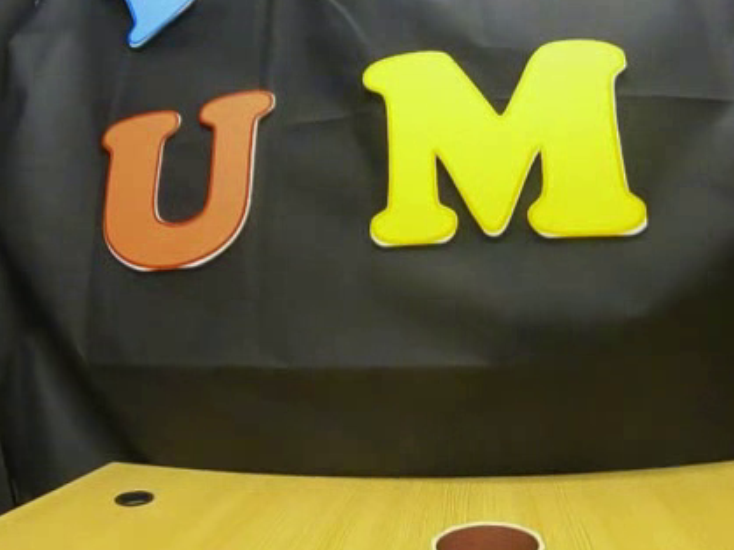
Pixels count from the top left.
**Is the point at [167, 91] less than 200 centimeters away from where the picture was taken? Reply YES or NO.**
YES

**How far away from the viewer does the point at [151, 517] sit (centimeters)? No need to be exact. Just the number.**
56

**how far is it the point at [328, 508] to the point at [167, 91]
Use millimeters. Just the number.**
743

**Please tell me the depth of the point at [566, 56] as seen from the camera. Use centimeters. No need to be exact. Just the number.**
65

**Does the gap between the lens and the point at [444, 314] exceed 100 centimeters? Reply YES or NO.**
NO

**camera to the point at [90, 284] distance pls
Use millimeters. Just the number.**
810

